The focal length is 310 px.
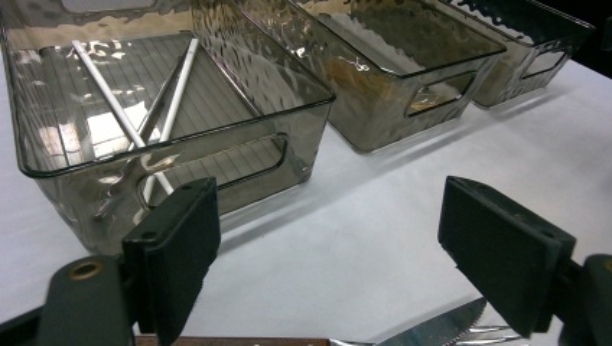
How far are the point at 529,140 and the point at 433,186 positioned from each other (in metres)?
0.152

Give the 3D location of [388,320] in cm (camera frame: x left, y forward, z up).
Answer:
(-4.8, 18.0, -8.5)

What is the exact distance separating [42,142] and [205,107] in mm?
123

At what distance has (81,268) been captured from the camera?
6.2 cm

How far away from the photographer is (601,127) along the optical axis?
368 mm

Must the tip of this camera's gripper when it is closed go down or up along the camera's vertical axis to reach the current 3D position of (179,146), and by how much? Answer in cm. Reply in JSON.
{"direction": "up", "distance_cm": 2.0}

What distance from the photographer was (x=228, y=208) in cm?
20.3

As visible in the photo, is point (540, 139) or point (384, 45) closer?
point (540, 139)

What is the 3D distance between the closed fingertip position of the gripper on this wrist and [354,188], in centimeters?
13.4

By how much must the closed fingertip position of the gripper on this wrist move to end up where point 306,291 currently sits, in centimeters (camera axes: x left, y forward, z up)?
(0.9, 7.1, -6.2)

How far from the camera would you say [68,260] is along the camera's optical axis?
0.574ft

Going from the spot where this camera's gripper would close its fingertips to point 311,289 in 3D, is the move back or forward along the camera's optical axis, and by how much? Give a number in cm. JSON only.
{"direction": "forward", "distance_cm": 7.2}

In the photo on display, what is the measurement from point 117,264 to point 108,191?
92 mm

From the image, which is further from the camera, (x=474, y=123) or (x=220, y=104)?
(x=474, y=123)

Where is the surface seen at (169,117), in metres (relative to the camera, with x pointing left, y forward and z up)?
(0.111, 0.254, 0.046)

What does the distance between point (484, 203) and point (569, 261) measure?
0.82 inches

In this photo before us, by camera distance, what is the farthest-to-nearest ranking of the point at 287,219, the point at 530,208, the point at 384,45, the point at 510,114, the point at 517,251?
the point at 384,45 > the point at 510,114 > the point at 530,208 > the point at 287,219 > the point at 517,251

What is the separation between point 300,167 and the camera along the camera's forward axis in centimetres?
22.0

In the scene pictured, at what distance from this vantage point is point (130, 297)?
0.063 m

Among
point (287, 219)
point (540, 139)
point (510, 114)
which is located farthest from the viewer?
point (510, 114)

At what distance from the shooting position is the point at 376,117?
24.1cm

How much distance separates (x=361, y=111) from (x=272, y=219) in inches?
4.34

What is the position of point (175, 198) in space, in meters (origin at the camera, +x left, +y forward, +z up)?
(0.035, 0.084, -0.007)

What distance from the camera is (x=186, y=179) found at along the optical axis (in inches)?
8.72

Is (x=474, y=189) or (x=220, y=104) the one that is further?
(x=220, y=104)

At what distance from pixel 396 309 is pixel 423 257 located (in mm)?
45

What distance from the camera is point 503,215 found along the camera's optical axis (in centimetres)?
7.5
